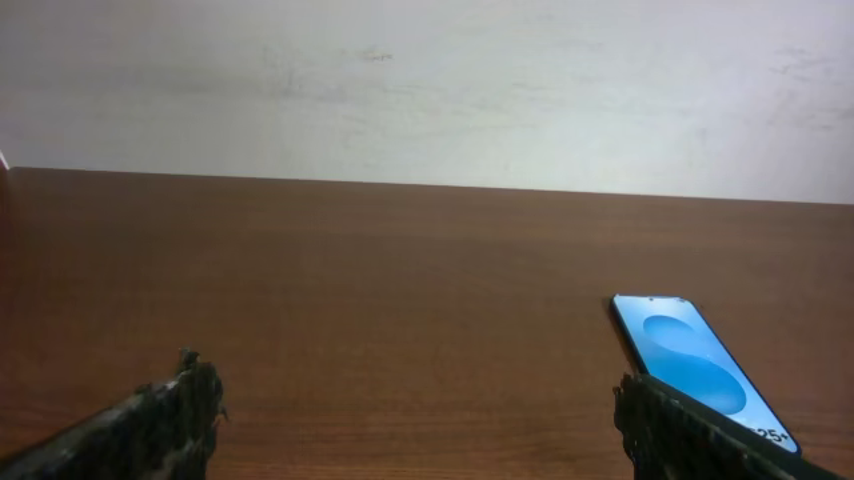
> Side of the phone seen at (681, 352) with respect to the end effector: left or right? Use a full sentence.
With respect to the fingers, the phone seen at (681, 352) is located on the right.
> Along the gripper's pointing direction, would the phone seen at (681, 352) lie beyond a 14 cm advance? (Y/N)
Y
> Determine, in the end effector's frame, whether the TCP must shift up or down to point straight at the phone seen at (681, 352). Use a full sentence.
To aim directly at the phone seen at (681, 352), the end effector must shift, in its own frame, down.
